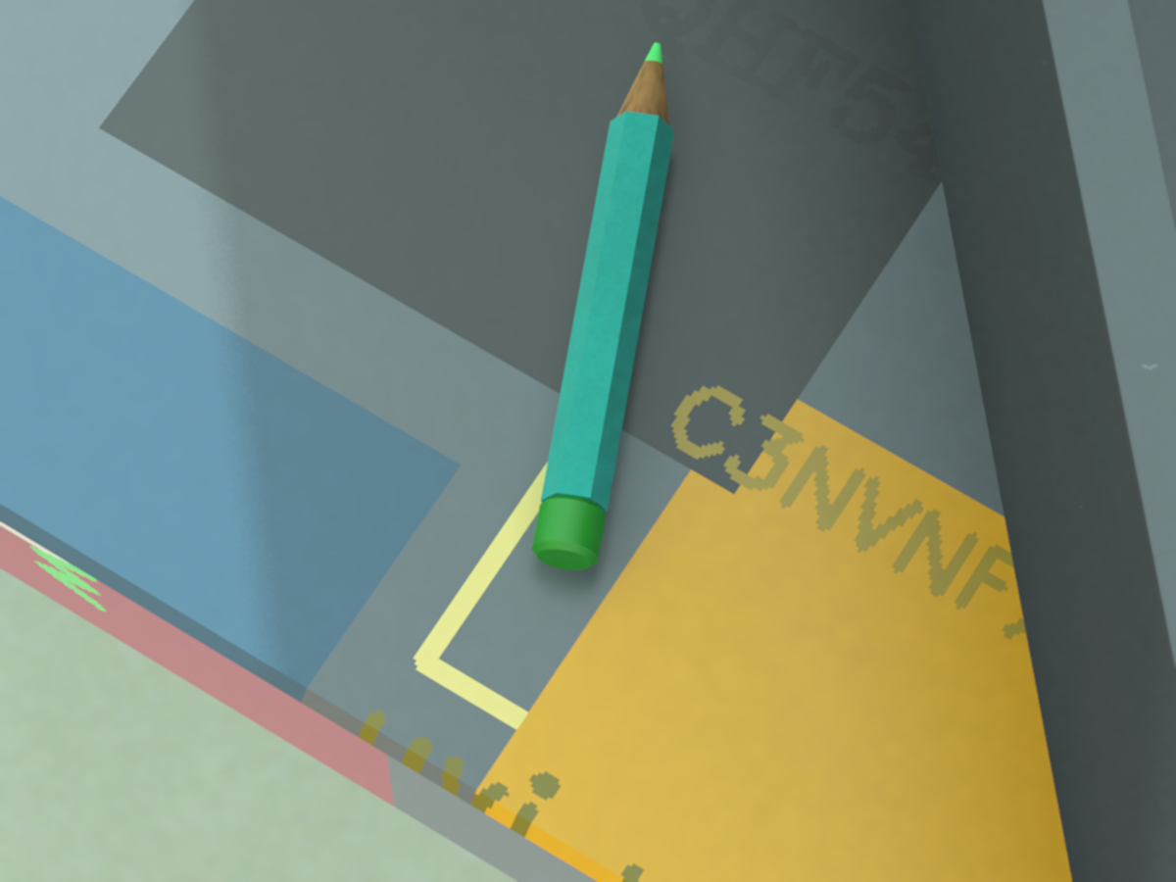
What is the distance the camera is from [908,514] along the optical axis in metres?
0.697

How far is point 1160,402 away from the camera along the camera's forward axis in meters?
0.574

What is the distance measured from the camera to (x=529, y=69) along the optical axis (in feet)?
2.387

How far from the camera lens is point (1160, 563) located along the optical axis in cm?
56.5

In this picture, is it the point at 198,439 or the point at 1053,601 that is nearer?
the point at 1053,601

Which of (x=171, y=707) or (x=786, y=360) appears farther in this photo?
(x=171, y=707)

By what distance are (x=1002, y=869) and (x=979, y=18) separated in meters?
0.129

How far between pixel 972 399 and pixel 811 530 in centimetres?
3.4

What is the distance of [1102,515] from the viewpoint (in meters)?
0.601

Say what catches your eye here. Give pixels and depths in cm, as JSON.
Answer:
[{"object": "pencil", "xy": [606, 326], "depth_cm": 69.9}]

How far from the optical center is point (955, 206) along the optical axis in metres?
0.707

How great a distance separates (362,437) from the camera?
703 mm

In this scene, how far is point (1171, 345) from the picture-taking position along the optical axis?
1.893 ft

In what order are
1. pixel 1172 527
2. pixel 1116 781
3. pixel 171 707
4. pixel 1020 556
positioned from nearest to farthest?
pixel 1172 527 < pixel 1116 781 < pixel 1020 556 < pixel 171 707

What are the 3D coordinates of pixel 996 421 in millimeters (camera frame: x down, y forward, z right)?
(-3, 692, 64)

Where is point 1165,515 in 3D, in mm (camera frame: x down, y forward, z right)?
(10, 568, 74)

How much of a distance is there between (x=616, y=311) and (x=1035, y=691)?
89 millimetres

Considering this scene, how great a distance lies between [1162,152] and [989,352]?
53mm
